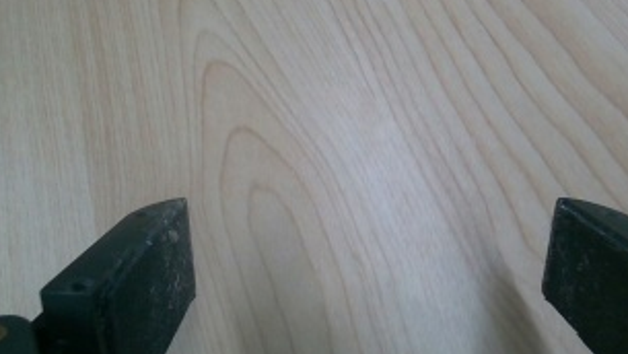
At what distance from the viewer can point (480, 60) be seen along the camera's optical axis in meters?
0.15

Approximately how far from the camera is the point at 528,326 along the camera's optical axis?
106 millimetres

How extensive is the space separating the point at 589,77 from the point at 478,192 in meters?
0.06

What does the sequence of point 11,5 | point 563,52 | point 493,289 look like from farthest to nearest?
point 11,5 > point 563,52 > point 493,289

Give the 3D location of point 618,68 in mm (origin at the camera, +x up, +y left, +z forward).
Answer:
(35, -99, 142)

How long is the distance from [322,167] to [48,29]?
118 mm

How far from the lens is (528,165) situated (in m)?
0.13

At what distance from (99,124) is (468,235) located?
0.386 ft

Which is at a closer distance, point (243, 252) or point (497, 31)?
point (243, 252)

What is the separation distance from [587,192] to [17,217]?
16.3 cm

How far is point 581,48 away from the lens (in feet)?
0.48

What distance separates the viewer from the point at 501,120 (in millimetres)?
136

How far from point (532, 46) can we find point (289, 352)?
12.5cm

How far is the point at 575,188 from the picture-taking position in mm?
123

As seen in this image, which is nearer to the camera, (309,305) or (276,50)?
(309,305)

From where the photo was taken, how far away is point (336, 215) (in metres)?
0.12

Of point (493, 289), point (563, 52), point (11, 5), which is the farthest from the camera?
point (11, 5)

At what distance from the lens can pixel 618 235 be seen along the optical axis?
2.84 inches

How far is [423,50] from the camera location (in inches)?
5.98

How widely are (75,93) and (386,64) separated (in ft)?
0.34

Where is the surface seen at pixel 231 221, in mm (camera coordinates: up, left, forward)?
(-12, 23, 126)

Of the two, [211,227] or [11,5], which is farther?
[11,5]

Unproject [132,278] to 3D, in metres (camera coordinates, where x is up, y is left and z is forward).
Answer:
(-0.016, 0.029, 0.071)
